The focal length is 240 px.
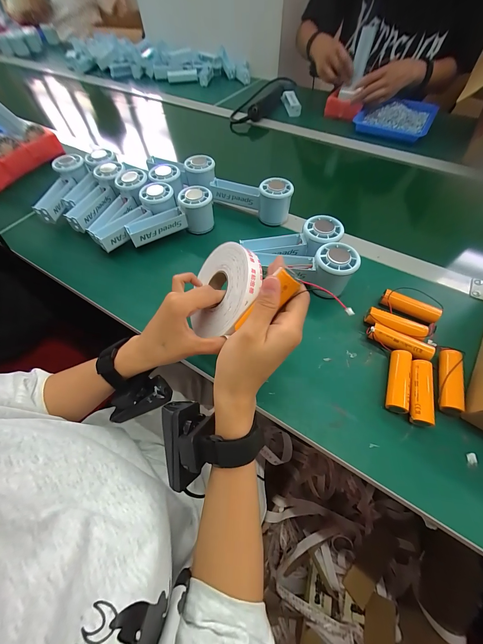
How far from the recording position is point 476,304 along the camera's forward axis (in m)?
0.350

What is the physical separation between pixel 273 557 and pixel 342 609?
169 mm

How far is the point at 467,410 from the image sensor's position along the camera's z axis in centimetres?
25.8

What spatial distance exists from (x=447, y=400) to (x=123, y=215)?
52.4 centimetres

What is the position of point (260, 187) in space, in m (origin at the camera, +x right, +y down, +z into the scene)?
(0.033, -0.233, 0.417)

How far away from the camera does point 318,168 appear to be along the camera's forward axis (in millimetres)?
831

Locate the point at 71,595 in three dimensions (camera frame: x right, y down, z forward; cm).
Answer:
(-9.8, 15.8, 13.9)

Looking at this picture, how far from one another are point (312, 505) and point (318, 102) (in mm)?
1115

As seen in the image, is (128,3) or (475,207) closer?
(475,207)

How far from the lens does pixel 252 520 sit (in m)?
0.204

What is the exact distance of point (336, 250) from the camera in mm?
330

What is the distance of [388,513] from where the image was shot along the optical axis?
0.612 m

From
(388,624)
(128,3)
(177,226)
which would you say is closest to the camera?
(177,226)

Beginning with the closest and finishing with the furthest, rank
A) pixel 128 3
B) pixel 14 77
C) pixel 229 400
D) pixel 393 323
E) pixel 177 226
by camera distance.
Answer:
1. pixel 229 400
2. pixel 393 323
3. pixel 177 226
4. pixel 14 77
5. pixel 128 3

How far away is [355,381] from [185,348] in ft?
0.676

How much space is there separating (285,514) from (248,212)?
2.204ft

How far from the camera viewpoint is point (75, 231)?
1.431 ft

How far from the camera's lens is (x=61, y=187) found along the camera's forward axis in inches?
18.51

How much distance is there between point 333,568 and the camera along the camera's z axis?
585 millimetres

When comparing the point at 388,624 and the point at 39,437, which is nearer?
the point at 39,437

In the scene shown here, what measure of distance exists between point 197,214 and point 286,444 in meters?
0.452

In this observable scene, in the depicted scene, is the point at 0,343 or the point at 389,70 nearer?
the point at 0,343

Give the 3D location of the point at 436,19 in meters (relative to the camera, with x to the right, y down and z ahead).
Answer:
(0.498, -0.770, 0.615)
